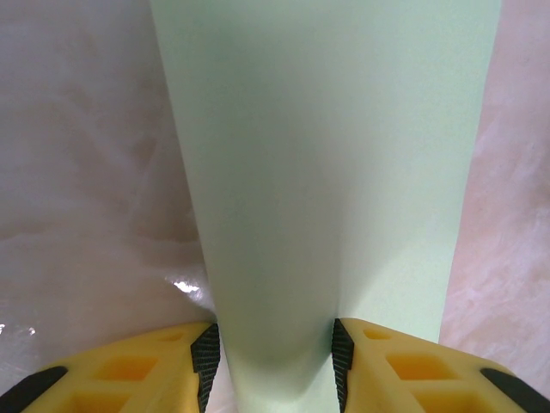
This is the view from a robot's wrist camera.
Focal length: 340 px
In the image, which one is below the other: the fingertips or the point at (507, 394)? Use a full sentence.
In the image, the point at (507, 394) is below the fingertips.
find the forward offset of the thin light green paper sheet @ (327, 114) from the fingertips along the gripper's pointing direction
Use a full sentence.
The along-axis distance from the fingertips to the thin light green paper sheet @ (327, 114) works out to 1.3 cm.
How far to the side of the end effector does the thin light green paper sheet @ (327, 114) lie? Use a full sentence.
To be in line with the thin light green paper sheet @ (327, 114), the fingertips should slide 1.3 cm to the right.
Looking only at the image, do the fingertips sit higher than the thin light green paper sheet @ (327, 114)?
No.
